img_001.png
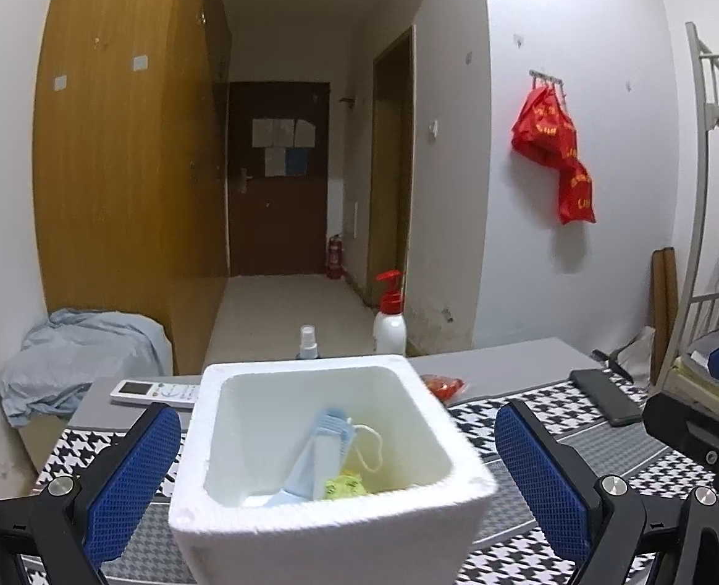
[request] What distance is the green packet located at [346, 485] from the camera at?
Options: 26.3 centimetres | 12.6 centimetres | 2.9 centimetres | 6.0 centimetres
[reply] 26.3 centimetres
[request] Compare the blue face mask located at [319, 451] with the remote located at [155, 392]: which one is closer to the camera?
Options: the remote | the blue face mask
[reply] the blue face mask
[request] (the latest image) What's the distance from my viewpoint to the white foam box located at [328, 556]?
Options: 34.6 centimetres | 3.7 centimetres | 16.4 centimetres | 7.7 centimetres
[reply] 16.4 centimetres
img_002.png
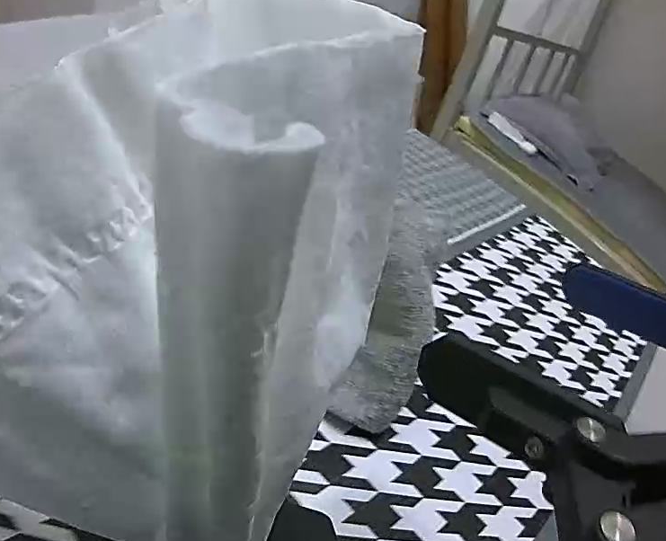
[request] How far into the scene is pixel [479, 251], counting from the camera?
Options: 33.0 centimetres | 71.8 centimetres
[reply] 33.0 centimetres
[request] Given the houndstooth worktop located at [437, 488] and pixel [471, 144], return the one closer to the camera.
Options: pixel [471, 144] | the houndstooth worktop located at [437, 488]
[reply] the houndstooth worktop located at [437, 488]
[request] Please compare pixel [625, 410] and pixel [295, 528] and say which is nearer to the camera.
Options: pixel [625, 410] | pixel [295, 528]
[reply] pixel [295, 528]
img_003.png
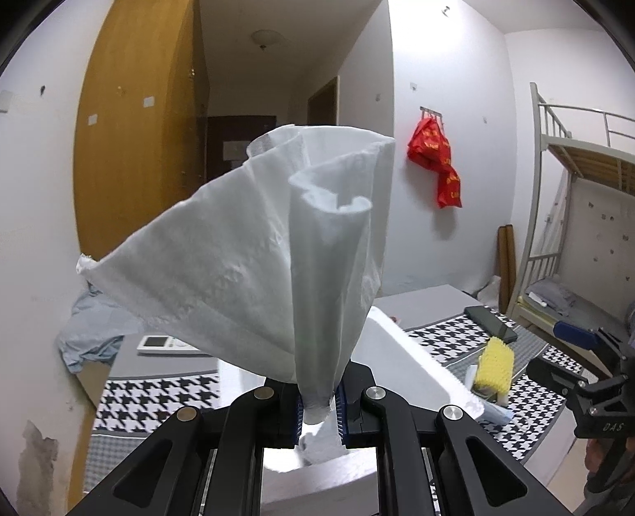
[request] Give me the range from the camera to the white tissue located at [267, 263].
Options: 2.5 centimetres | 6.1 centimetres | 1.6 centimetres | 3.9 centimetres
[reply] 6.1 centimetres
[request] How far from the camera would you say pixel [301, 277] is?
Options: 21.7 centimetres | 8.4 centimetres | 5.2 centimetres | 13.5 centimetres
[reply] 5.2 centimetres
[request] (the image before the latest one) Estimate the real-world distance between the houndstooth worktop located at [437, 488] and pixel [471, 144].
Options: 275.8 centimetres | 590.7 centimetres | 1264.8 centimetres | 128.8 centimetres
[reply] 128.8 centimetres
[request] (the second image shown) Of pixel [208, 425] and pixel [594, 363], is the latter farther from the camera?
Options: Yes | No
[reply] Yes
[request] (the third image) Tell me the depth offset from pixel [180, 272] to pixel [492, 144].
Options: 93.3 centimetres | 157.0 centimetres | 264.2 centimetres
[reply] 157.0 centimetres
